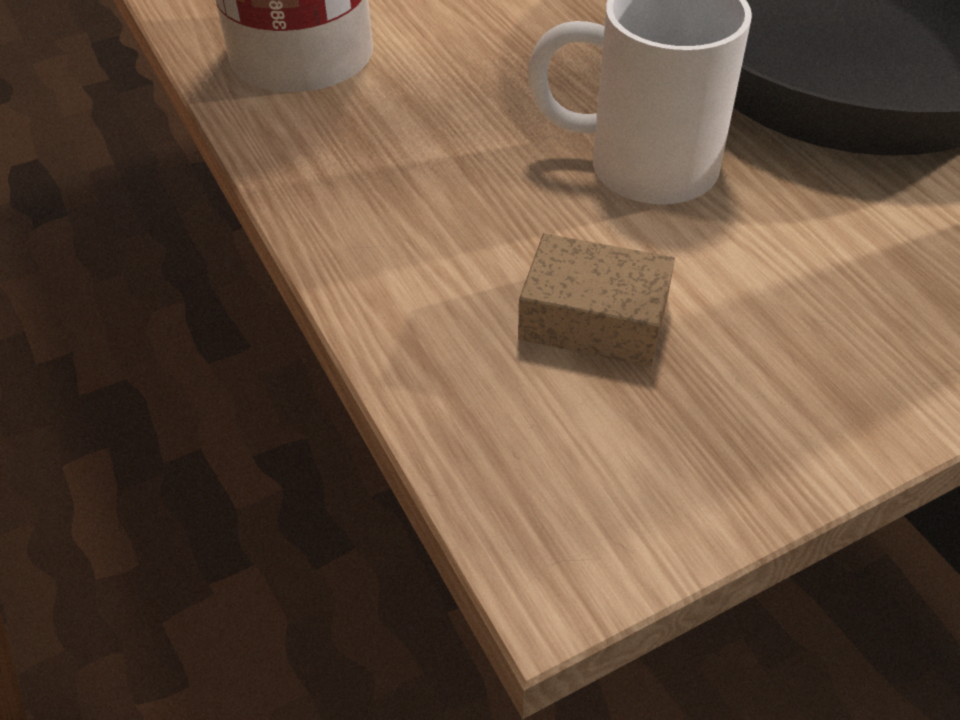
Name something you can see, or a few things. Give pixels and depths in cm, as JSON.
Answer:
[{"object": "box", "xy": [595, 299], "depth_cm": 44.8}]

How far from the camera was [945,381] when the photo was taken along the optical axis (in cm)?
45.2

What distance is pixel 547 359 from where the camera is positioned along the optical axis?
463mm

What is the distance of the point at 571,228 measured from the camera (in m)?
0.520

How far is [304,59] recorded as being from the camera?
0.585 m

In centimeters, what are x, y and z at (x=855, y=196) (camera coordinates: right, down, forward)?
(19.5, -8.5, 53.4)

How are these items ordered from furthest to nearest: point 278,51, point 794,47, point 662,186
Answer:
point 794,47 → point 278,51 → point 662,186

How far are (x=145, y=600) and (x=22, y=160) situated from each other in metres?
0.921

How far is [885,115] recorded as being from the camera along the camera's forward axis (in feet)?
1.684

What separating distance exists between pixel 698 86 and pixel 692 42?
6.2 cm

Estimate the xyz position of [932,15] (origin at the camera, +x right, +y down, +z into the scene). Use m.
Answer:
(0.281, -0.214, 0.639)

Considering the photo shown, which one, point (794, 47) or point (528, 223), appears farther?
point (794, 47)

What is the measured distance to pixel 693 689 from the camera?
1.135m

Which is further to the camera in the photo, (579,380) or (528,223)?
(528,223)

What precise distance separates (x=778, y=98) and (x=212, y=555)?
942 mm

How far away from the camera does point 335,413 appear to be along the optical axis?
1395 mm

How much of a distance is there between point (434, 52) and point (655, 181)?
18.5 cm

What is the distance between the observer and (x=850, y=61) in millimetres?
607
